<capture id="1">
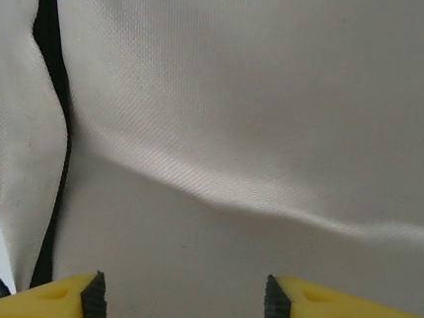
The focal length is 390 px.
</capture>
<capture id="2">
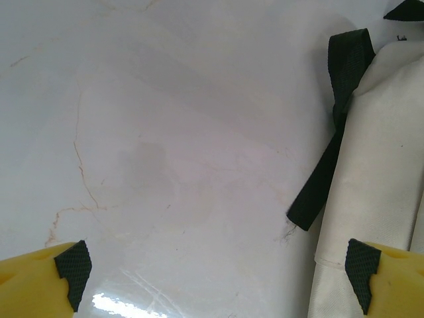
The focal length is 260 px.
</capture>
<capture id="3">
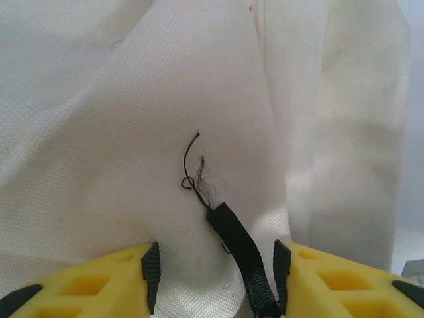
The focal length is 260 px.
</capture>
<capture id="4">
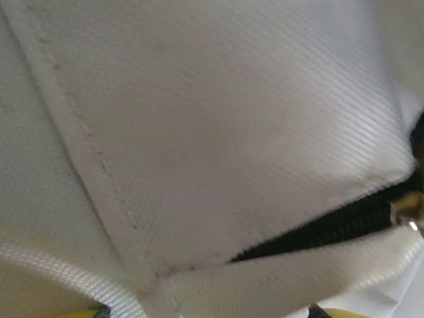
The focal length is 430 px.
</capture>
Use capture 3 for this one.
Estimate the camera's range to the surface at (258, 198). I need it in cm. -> Close to 10.1 cm.
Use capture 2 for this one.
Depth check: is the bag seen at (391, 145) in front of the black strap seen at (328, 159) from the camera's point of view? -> yep
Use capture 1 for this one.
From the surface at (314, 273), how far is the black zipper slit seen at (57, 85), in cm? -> Looks like 10.9 cm.
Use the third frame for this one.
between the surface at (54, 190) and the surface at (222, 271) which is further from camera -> That would be the surface at (222, 271).
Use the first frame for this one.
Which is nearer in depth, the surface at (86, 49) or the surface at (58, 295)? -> The surface at (58, 295) sits closer.
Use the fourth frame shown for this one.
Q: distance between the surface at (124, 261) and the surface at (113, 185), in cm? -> About 1.6 cm apart.
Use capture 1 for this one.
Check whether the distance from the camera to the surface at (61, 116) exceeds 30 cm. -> nope
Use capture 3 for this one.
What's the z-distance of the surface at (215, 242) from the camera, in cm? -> Looks like 9.5 cm.
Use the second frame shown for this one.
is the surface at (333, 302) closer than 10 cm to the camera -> nope
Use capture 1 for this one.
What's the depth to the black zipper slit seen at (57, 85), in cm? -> Somewhere near 13.3 cm.
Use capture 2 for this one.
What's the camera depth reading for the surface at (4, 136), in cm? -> 16.6 cm, roughly.
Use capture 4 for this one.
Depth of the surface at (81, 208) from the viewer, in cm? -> 8.2 cm, roughly.
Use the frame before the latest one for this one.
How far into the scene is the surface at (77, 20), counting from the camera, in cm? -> It's about 8.7 cm away.
